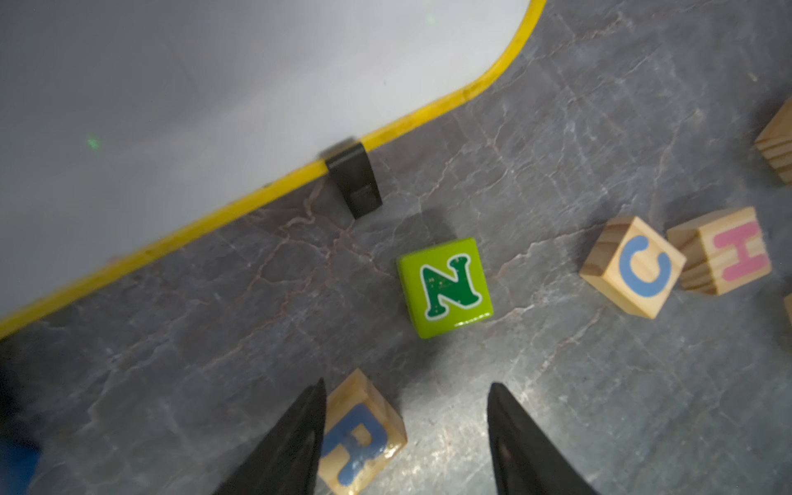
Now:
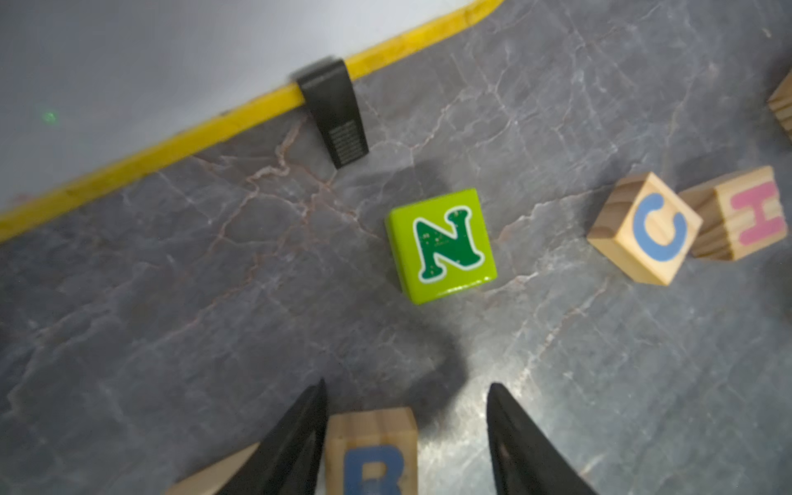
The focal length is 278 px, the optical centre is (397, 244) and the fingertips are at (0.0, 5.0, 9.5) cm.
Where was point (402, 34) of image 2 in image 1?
[410, 114]
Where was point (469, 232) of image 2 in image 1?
[469, 276]
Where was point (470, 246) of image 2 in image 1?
[469, 288]
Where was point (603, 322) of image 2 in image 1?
[596, 350]
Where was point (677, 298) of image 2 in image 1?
[667, 327]
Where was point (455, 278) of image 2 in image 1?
[457, 316]
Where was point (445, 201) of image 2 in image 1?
[447, 249]
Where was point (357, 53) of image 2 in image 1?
[373, 132]
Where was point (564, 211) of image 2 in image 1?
[558, 249]
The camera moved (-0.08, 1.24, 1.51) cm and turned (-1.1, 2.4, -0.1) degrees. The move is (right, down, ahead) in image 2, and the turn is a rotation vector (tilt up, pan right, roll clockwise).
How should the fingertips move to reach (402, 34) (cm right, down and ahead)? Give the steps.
In image 1: (410, 114)
Lens distortion: small
With the camera's turn undone = (410, 114) rotated by (1.1, -2.4, 0.1) degrees = (399, 108)
Shift in y = 108 − 34 = 74 px
Pixels from centre = 108 − 244 = -136 px
Depth = (focal length × move down − pixels from centre × move ahead) / shift = (278 × 1.24 − (-136) × 1.51) / 74 = (344.72 − (-205.36)) / 74 = 550.08 / 74 = 7.4 cm
Right of the camera ≈ 0.1 cm
Down from the camera ≈ -5.3 cm
Offset = (right, down, depth) − fingertips = (0.1, -5.3, 7.4) − (0.0, 5.0, 9.5) = (0.1, -10.3, -2.1) cm
If I closed now, would that point be between the fingertips? no
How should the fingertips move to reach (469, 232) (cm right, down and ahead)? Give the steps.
In image 1: (469, 276)
Lens distortion: small
With the camera's turn undone = (469, 276) rotated by (1.1, -2.4, 0.1) degrees = (457, 270)
Shift in y = 270 − 232 = 38 px
Pixels from centre = 270 − 244 = 26 px
Depth = (focal length × move down − pixels from centre × move ahead) / shift = (278 × 1.24 − 26 × 1.51) / 38 = (344.72 − 39.26) / 38 = 305.46 / 38 = 8.0 cm
Right of the camera = (x − centre x) × depth / focal length = (469 − 397) × 8.0 / 278 = 2.1 cm
Down from the camera = (y − centre y) × depth / focal length = (232 − 244) × 8.0 / 278 = -0.3 cm
Offset = (right, down, depth) − fingertips = (2.1, -0.3, 8.0) − (0.0, 5.0, 9.5) = (2.1, -5.3, -1.5) cm
If I closed now, would that point be between the fingertips? no
